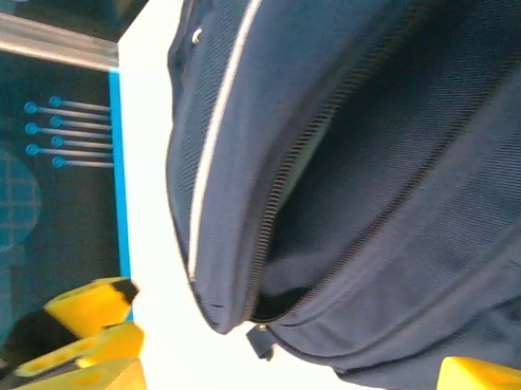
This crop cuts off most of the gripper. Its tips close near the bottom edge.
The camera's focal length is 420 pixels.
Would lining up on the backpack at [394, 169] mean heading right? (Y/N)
Y
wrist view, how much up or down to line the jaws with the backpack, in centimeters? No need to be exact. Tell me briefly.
Around 2 centimetres up, I think.
